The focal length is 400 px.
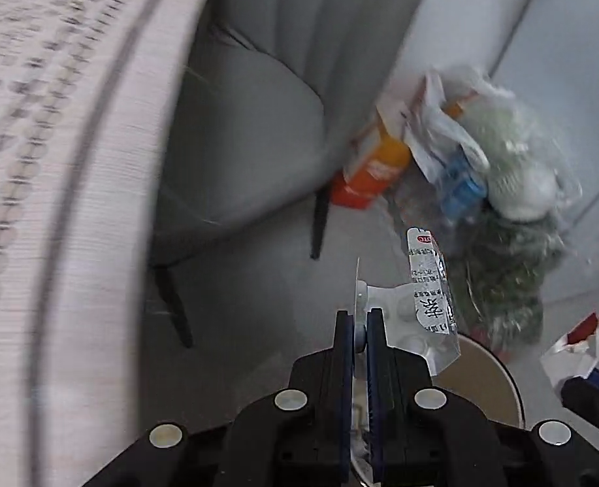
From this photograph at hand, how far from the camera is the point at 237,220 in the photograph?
0.534 meters

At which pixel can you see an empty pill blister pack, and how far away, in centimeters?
(424,306), 14.8 centimeters

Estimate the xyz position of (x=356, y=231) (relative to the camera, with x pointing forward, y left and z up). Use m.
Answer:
(1.076, -0.154, 0.033)

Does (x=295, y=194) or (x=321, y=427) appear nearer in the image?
(x=321, y=427)

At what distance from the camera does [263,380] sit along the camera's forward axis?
838 millimetres

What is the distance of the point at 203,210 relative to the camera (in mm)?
515

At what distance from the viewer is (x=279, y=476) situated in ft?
0.217

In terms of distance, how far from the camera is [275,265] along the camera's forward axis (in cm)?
98.5

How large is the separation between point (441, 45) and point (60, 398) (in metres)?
1.052

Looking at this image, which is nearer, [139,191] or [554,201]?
[139,191]

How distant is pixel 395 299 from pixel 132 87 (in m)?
0.166

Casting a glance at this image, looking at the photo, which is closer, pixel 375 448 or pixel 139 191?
pixel 375 448

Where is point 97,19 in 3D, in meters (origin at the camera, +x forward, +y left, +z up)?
(0.221, 0.145, 0.148)

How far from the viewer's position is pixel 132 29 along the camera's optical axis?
0.217 m

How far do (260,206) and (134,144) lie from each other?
379 millimetres

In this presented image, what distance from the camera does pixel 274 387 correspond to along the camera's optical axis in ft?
2.733

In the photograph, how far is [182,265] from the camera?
943 millimetres

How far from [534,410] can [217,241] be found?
897mm
